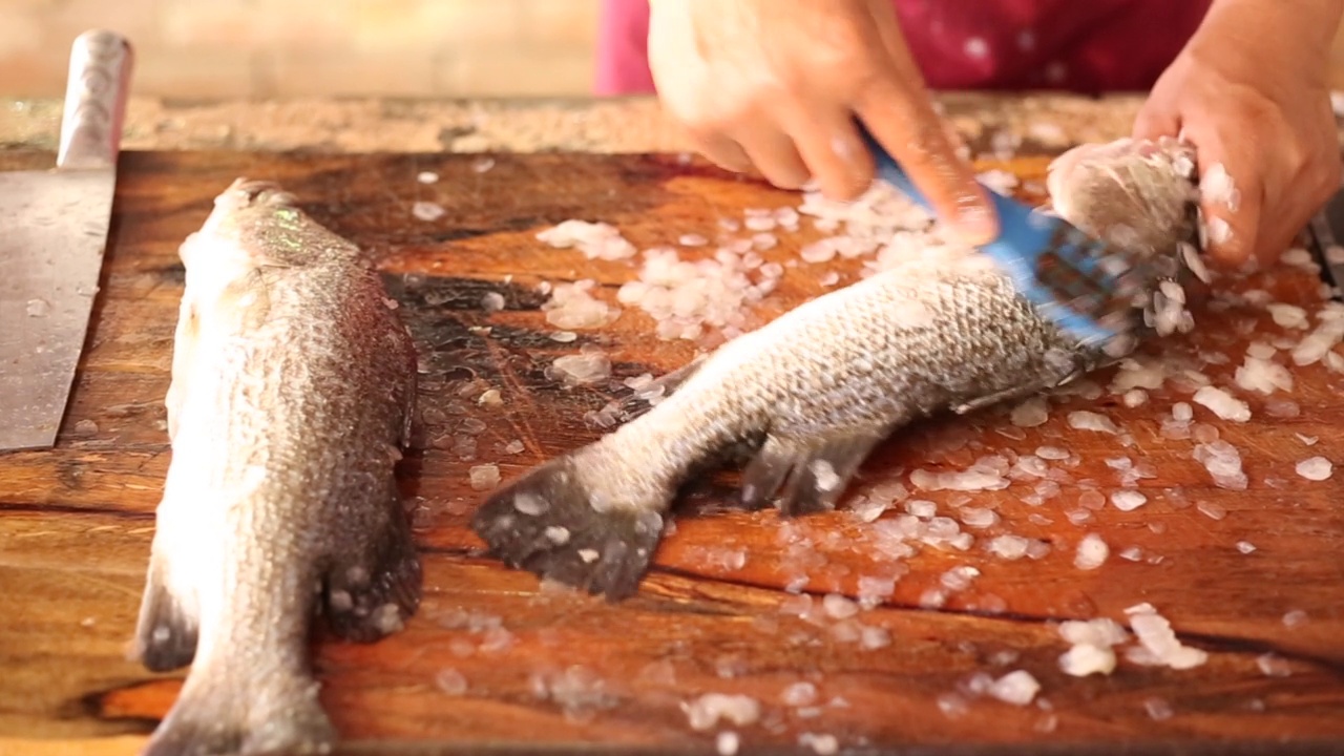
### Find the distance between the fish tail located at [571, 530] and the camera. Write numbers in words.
eighty-one centimetres

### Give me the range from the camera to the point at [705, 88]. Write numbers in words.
eighty-one centimetres

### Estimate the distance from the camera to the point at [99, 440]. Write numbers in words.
eighty-six centimetres

